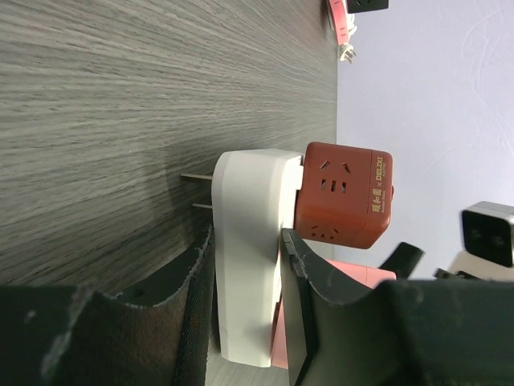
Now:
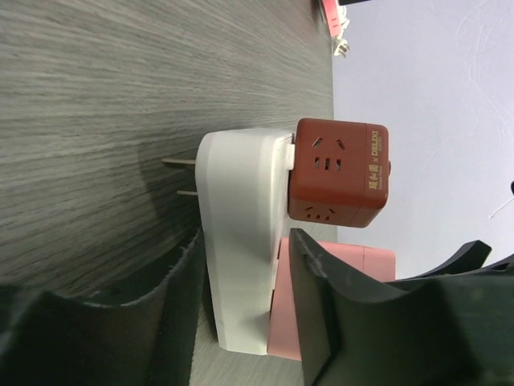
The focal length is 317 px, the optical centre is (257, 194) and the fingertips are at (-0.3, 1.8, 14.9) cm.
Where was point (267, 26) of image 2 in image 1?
[279, 41]
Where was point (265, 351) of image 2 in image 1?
[268, 363]
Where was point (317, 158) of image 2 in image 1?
[324, 180]
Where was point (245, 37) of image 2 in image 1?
[257, 56]
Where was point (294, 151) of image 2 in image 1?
[302, 172]
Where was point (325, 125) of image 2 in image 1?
[333, 150]
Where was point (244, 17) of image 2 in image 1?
[257, 36]
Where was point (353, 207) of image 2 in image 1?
[357, 228]
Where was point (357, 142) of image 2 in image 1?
[362, 167]
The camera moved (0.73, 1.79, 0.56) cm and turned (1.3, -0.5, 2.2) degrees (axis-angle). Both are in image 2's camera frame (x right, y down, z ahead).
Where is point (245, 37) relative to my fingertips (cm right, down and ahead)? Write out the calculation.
Match in image 1: (257, 56)
Lens distortion: small
Without the rotation = (257, 56) rotated by (-1.3, 0.5, -2.2) degrees = (255, 65)
Shift in y = 65 − 37 = 28 px
Pixels from centre = 65 − 194 = -129 px
Depth = (focal length × move down − pixels from centre × move ahead) ÷ shift = (317 × 1.79 − (-129) × 0.56) ÷ 28 = (567.43 − (-72.24)) ÷ 28 = 639.67 ÷ 28 = 22.8 cm
Right of the camera = (x − centre x) × depth ÷ focal length = (245 − 257) × 22.8 ÷ 317 = -0.9 cm
Down from the camera = (y − centre y) × depth ÷ focal length = (37 − 194) × 22.8 ÷ 317 = -11.3 cm
From the fingertips = (right, down, depth) − fingertips = (-0.9, -11.3, 22.8) − (-0.3, 1.8, 14.9) = (-0.6, -13.1, 7.9) cm
Would the fingertips close on that exact spot? no
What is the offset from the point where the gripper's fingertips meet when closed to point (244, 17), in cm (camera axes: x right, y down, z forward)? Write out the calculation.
Match in image 1: (257, 36)
Lens distortion: small
Without the rotation = (257, 36) rotated by (-1.3, 0.5, -2.2) degrees = (254, 45)
Shift in y = 45 − 17 = 28 px
Pixels from centre = 45 − 194 = -149 px
Depth = (focal length × move down − pixels from centre × move ahead) ÷ shift = (317 × 1.79 − (-149) × 0.56) ÷ 28 = (567.43 − (-83.44)) ÷ 28 = 650.87 ÷ 28 = 23.2 cm
Right of the camera ≈ -1.0 cm
Down from the camera ≈ -13.1 cm
From the fingertips = (right, down, depth) − fingertips = (-1.0, -13.1, 23.2) − (-0.3, 1.8, 14.9) = (-0.7, -14.9, 8.3) cm
Would the fingertips close on that exact spot? no
